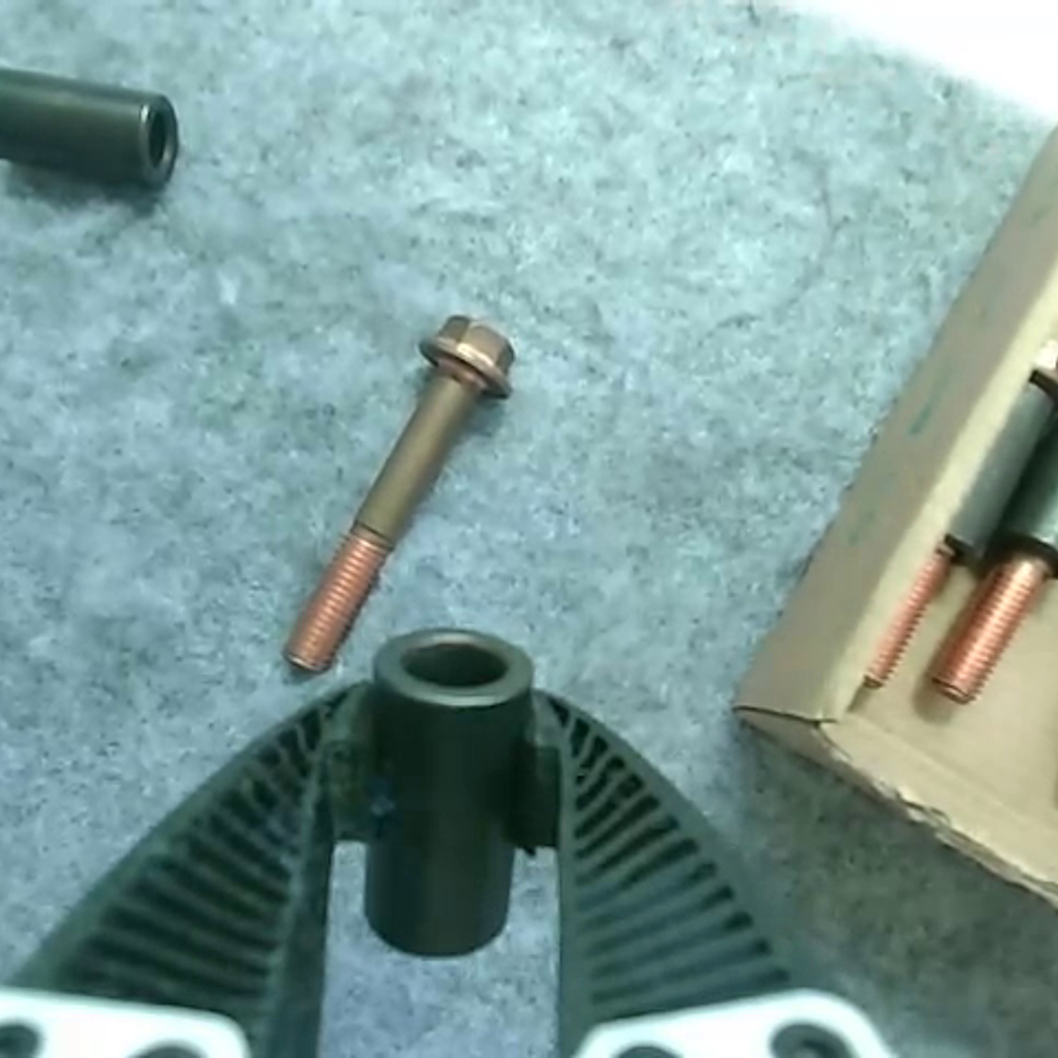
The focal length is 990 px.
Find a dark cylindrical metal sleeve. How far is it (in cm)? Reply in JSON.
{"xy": [89, 131], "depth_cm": 19.7}
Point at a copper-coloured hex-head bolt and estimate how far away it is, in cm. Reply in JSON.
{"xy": [470, 358], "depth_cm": 19.2}
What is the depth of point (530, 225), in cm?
21.2
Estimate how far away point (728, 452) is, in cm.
20.5
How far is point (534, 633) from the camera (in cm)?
19.9
